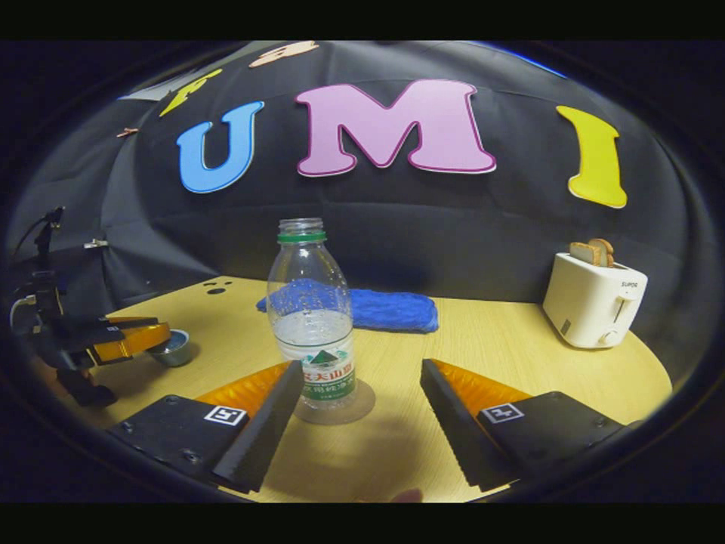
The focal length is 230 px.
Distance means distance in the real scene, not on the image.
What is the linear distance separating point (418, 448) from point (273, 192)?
1.864ft

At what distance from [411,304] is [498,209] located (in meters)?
0.279

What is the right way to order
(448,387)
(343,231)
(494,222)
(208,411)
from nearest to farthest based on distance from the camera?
(208,411), (448,387), (494,222), (343,231)

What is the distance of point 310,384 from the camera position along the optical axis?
0.159 m

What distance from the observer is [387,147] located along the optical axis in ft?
1.213

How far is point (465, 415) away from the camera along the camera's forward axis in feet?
0.229

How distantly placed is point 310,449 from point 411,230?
0.439m

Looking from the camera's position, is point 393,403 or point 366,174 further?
point 366,174

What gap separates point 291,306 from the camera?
0.141m

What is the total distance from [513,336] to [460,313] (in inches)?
5.04

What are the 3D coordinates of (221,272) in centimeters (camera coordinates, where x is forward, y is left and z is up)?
(62.2, 44.6, 0.9)

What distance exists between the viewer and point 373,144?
37.1 cm

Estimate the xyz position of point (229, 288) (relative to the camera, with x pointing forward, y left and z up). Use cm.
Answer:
(54.4, 36.0, -4.3)

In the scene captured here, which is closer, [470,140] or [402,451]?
[402,451]

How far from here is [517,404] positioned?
6.2 centimetres

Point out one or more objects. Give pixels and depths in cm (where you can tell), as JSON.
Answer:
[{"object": "water bottle", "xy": [313, 317]}, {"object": "bench", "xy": [480, 333], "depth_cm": 32.6}, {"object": "blue towel", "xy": [390, 310], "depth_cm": 38.3}, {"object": "toaster", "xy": [593, 301]}]

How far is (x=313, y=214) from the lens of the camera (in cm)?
48.1

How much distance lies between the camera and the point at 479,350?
279mm
